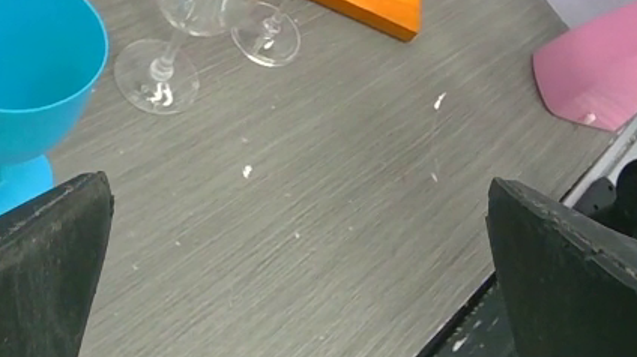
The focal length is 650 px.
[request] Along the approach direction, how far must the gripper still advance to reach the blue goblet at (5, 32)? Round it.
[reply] 17 cm.
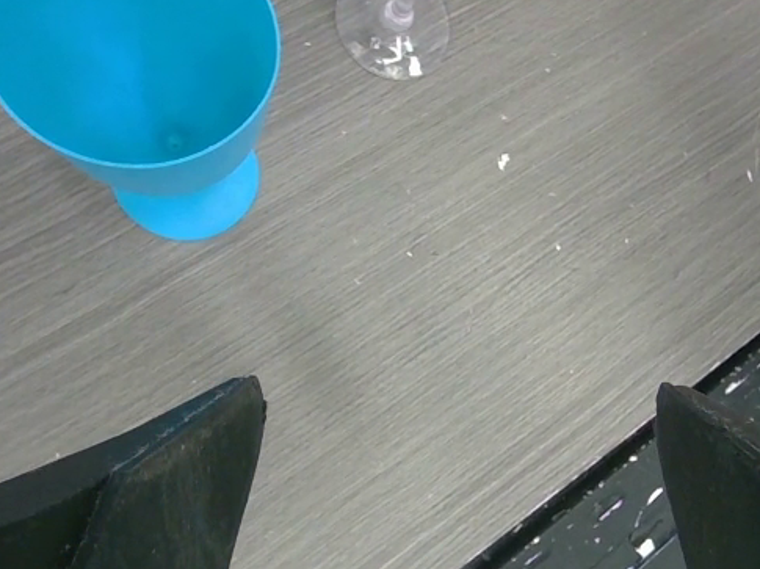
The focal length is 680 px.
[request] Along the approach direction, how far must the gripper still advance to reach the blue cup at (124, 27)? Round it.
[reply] 17 cm.
